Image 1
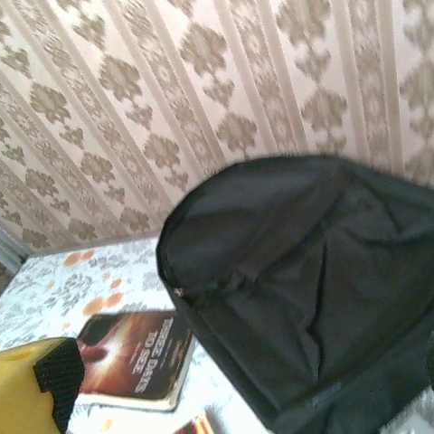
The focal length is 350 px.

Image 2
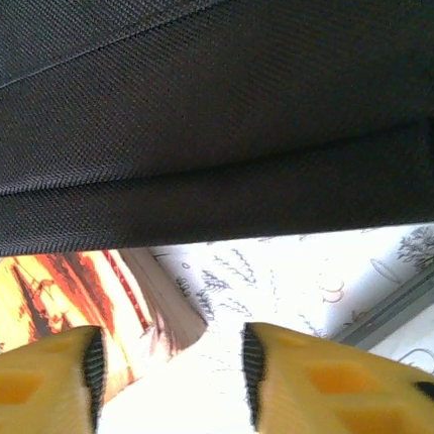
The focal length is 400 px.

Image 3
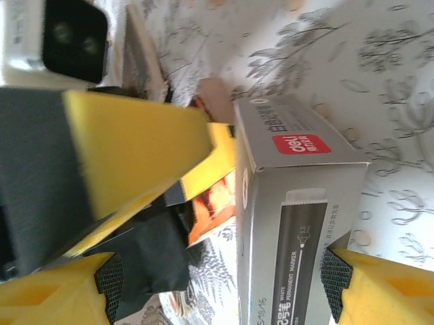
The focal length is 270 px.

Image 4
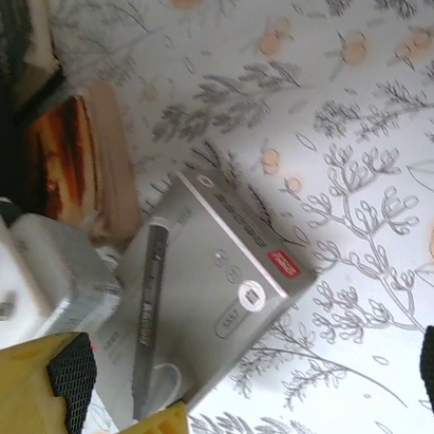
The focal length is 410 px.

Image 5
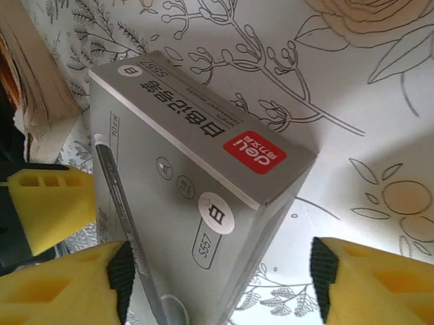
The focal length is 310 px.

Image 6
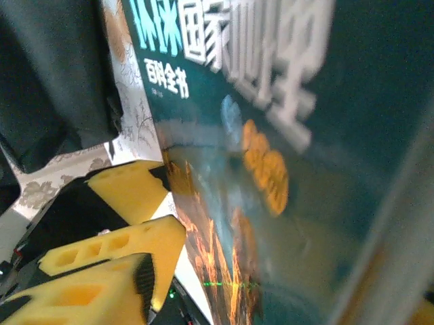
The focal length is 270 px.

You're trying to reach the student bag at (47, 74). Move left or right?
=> left
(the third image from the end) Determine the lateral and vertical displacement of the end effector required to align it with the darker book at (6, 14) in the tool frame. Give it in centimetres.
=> left by 20.0 / up by 6.2
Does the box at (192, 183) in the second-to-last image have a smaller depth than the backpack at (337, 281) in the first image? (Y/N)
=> Y
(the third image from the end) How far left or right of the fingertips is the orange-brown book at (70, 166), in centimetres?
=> left by 12.2
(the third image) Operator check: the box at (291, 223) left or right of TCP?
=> right
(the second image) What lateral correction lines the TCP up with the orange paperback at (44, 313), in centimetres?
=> left by 6.8
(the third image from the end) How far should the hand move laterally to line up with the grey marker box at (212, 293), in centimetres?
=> left by 2.0
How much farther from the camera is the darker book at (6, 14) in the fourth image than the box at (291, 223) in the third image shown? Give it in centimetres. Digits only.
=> 25.0
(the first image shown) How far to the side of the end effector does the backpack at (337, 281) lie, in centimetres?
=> right by 9.6
